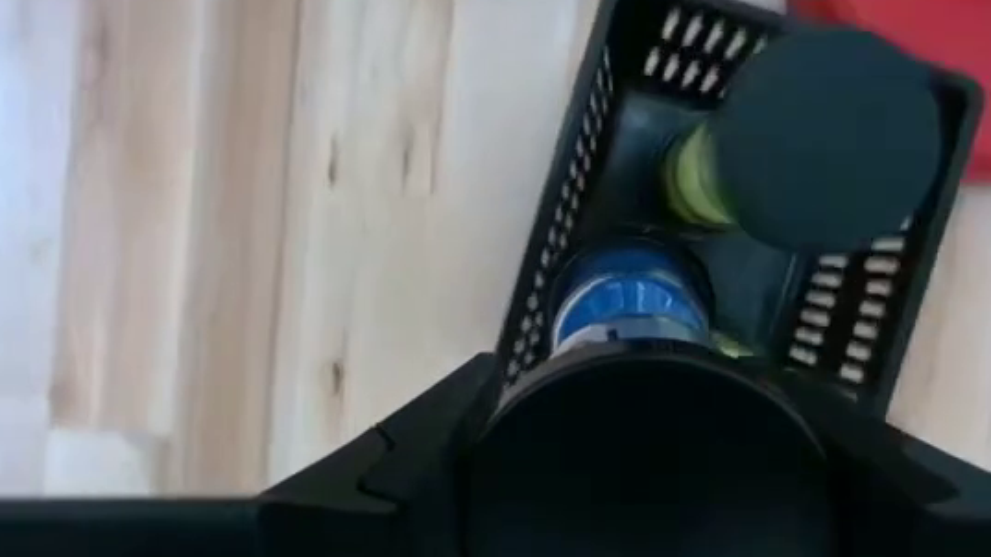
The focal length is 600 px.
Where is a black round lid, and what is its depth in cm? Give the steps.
Location: (825, 126)
Endpoints: (713, 141), (940, 141)
Size in pixels = 940 − 713 = 227 px
Real size ≈ 4.5 cm
Depth = focal length × real size ÷ size in pixels = 600 × 4.5 ÷ 227 = 11.9 cm
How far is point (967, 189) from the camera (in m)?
0.224
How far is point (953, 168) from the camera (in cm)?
16.9
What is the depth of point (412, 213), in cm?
21.8
